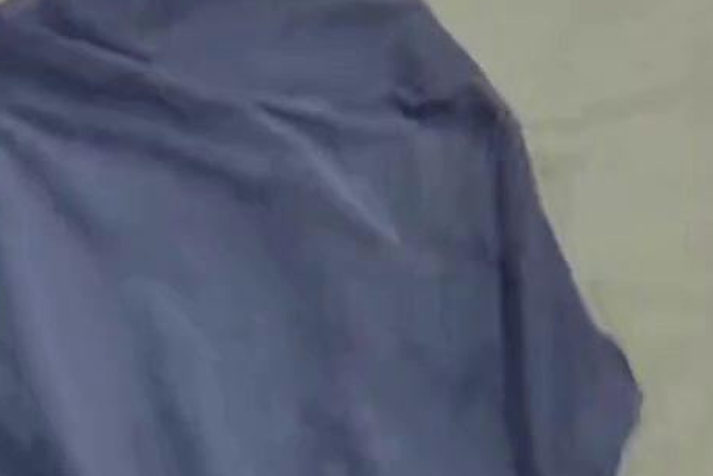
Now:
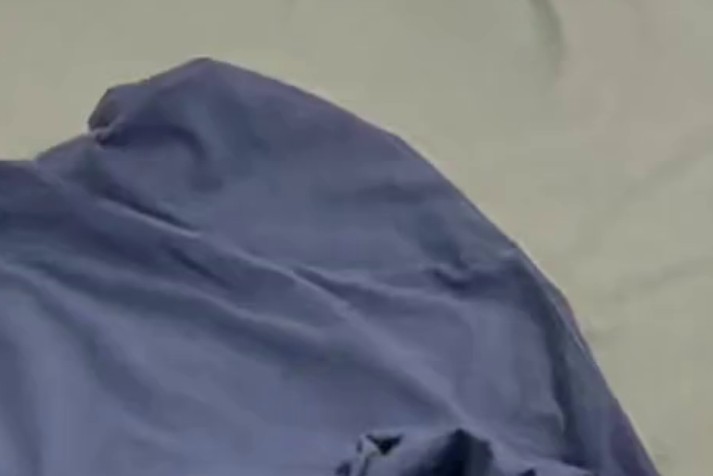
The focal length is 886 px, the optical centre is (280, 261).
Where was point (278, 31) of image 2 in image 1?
out of view
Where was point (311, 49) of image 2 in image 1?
out of view
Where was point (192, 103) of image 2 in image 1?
out of view
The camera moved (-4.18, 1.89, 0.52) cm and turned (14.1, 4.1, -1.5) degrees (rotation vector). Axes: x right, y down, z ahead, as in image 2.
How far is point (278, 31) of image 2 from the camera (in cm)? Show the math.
Match in image 1: out of view, so can't triangulate
Estimated depth ≈ 61.3 cm
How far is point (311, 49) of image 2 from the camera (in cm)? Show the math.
Match in image 1: out of view, so can't triangulate
Estimated depth ≈ 58.3 cm
